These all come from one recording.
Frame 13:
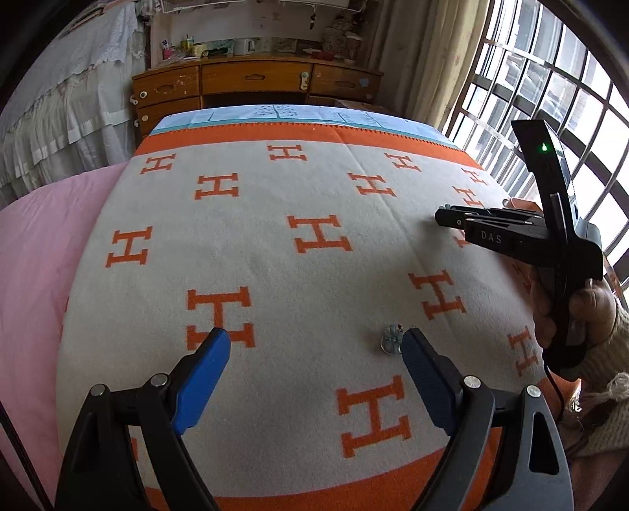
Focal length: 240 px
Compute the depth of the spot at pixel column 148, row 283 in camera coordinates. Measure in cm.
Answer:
15.4
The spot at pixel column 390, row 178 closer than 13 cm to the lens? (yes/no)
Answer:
No
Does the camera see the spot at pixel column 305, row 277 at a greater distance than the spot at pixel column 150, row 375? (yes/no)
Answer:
Yes
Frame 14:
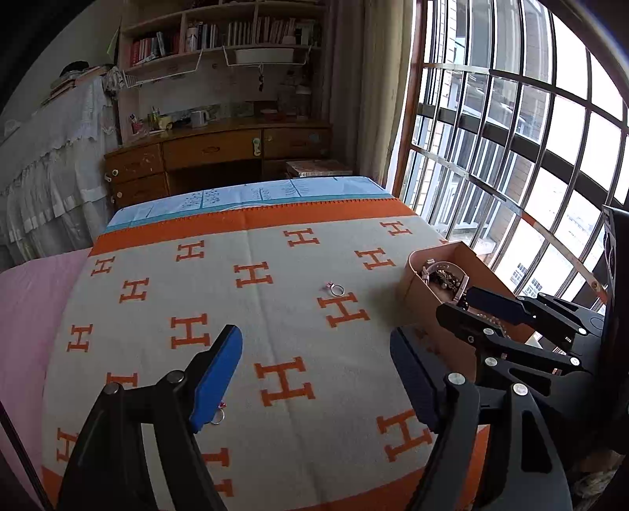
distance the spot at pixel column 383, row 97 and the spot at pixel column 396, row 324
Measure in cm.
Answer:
73.8
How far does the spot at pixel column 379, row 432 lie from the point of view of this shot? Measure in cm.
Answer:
16.5
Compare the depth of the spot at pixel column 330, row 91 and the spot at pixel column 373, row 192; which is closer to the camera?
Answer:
spot at pixel column 373, row 192
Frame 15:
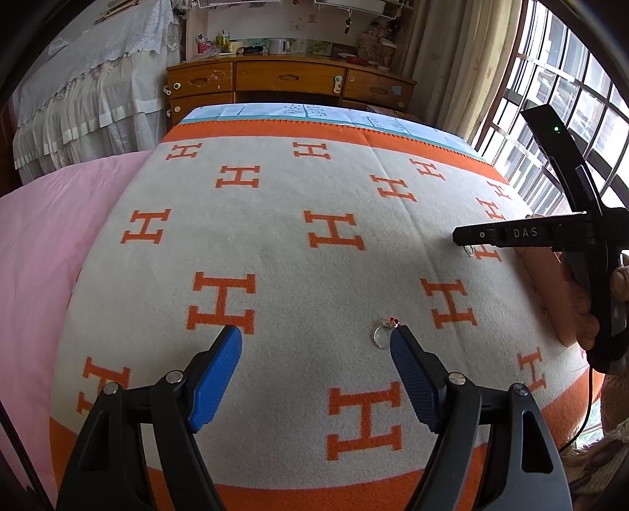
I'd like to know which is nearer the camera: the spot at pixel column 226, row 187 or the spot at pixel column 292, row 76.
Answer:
spot at pixel column 226, row 187
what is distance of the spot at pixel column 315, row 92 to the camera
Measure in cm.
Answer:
89.2
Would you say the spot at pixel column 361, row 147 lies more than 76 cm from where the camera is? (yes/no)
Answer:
No
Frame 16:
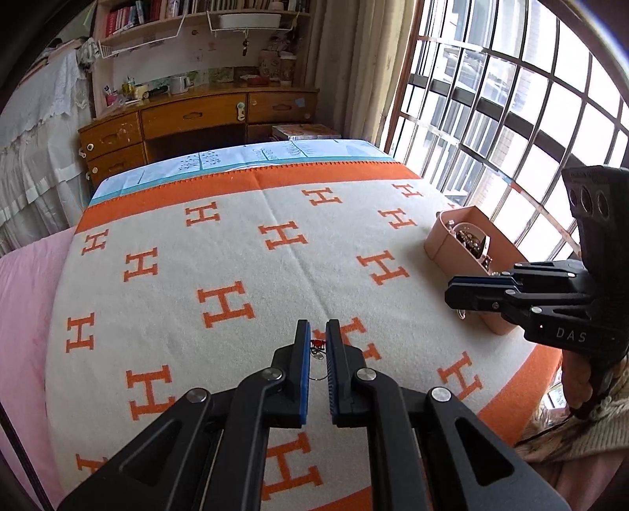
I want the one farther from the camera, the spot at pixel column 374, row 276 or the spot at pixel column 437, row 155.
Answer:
spot at pixel column 437, row 155
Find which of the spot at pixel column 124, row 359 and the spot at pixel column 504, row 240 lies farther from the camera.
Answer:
spot at pixel column 504, row 240
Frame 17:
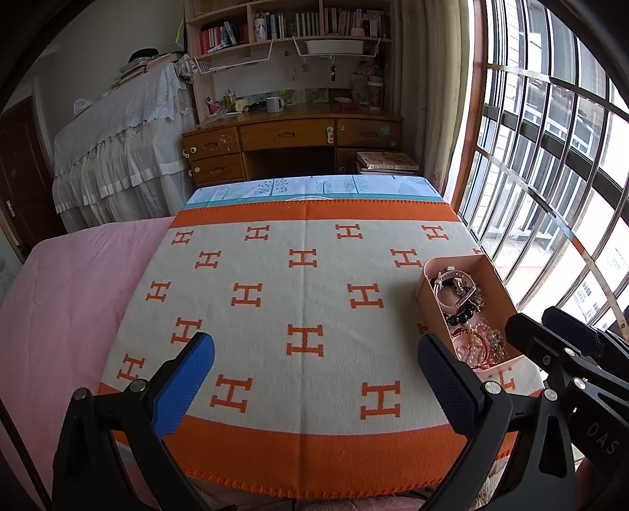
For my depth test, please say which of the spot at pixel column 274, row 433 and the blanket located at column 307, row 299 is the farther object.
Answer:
blanket located at column 307, row 299
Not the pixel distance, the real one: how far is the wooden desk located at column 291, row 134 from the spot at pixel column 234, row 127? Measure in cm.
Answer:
30.2
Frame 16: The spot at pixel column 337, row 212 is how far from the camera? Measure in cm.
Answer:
32.7
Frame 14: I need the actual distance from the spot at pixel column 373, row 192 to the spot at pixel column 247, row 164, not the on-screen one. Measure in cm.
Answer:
85.2
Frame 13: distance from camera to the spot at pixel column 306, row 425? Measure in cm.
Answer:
11.8
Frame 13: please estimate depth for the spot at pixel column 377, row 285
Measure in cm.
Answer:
18.2
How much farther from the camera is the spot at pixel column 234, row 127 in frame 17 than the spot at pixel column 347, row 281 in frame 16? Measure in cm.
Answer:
80.7
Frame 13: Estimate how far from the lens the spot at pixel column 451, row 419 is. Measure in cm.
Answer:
5.8
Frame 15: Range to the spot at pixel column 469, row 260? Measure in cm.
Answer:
20.5
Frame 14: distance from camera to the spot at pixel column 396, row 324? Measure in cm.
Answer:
25.5
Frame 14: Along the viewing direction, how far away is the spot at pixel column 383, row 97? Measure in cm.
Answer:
62.8
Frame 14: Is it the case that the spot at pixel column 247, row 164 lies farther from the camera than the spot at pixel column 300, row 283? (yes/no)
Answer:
Yes
